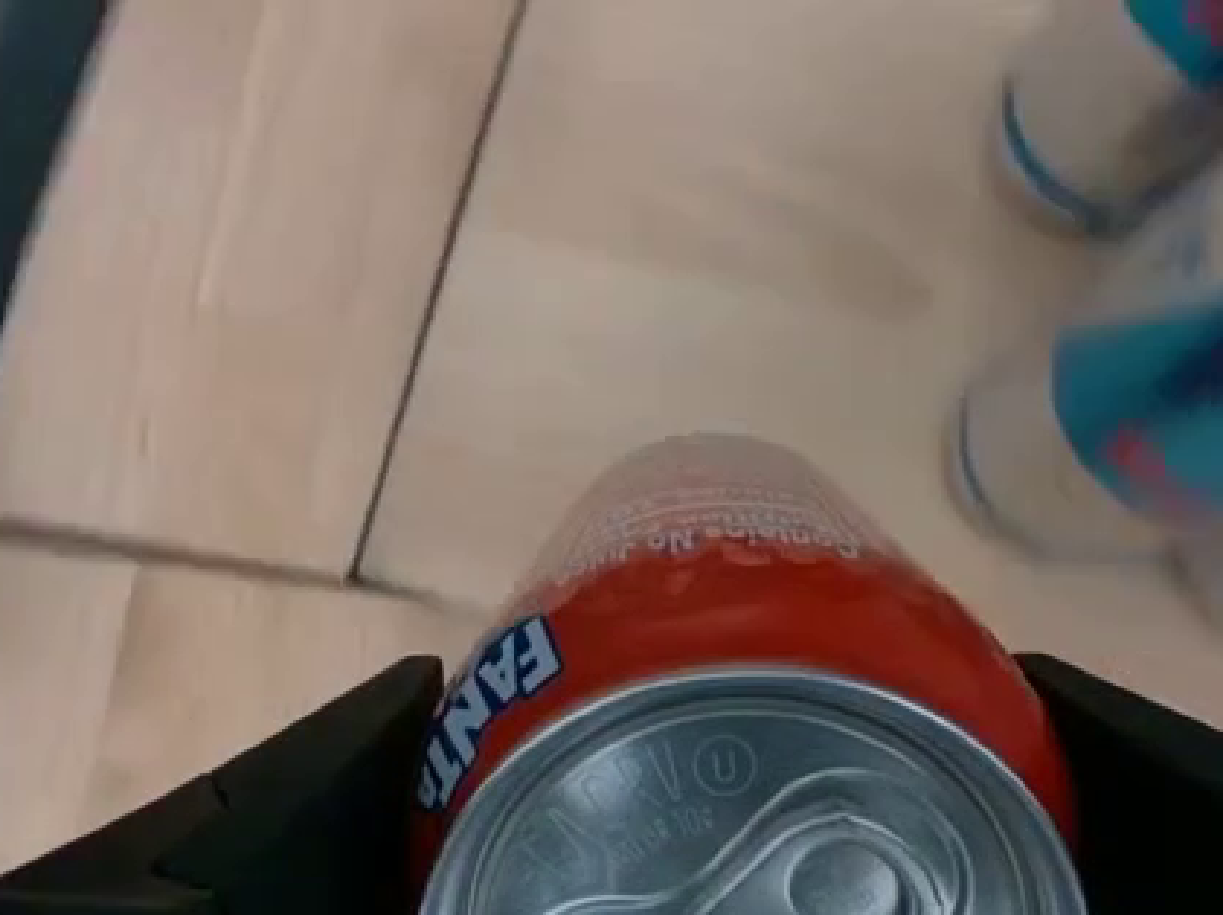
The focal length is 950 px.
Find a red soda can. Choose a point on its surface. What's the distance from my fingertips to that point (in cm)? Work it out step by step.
Where the fingertips would meet: at (741, 687), depth ≈ 10.9 cm
Red soda can: at (748, 811), depth ≈ 8.1 cm
Ahead = object depth − fingertip depth = 8.1 − 10.9 = -2.8 cm
Right of the fingertips ≈ -0.2 cm
Down from the fingertips ≈ 0.6 cm
Total distance = √(ahead² + right² + down²) = √((-2.8)² + (-0.2)² + 0.6²) = 2.9 cm
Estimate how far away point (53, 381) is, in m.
0.270
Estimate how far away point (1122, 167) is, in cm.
22.2
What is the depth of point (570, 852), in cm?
8.2
